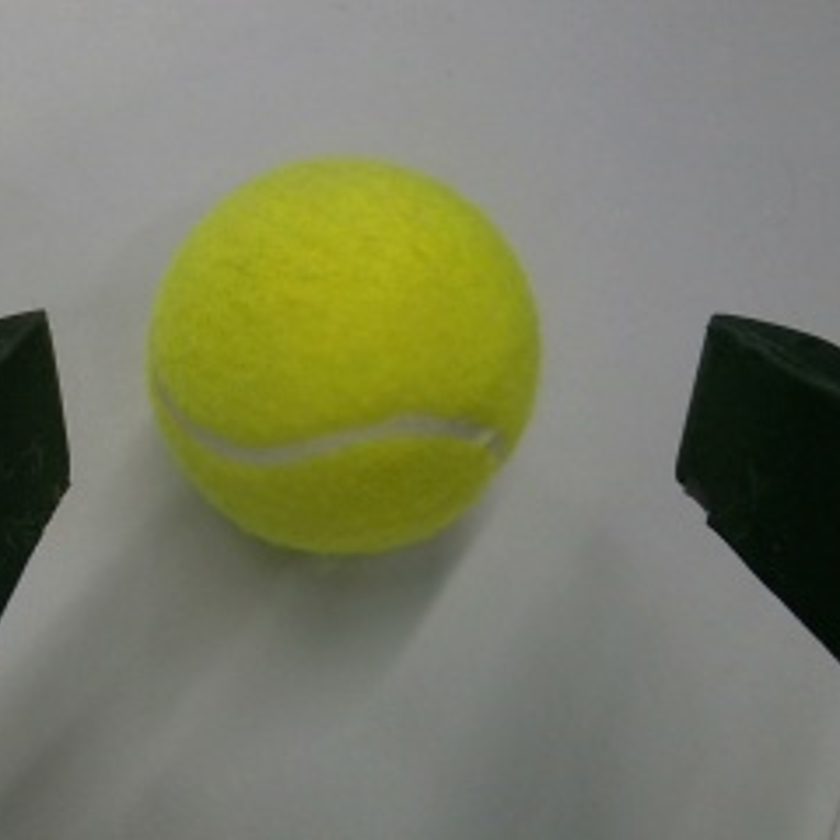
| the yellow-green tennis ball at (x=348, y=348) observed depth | 0.101 m |
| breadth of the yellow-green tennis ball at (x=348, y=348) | 0.059 m |
